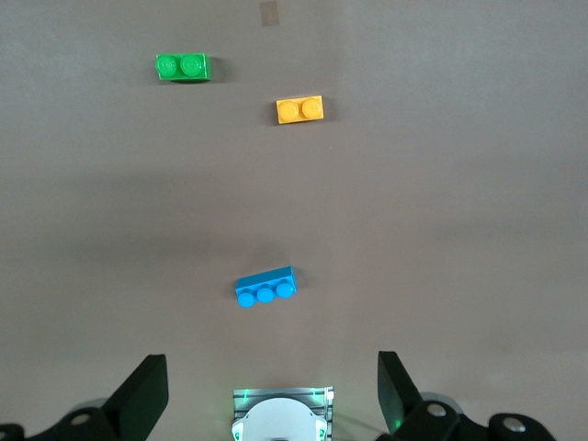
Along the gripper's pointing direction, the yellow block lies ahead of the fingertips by 33.8 centimeters.
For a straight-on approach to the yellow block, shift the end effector 0.4 centimeters to the right and 18.9 centimeters up.
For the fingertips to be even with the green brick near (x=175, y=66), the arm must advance 31.1 centimeters.
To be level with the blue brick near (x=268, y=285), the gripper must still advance 40.6 centimeters.
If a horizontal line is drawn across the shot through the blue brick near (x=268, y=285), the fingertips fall below it.
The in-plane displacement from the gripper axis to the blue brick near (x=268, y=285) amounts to 3.6 centimeters to the left and 7.2 centimeters down.
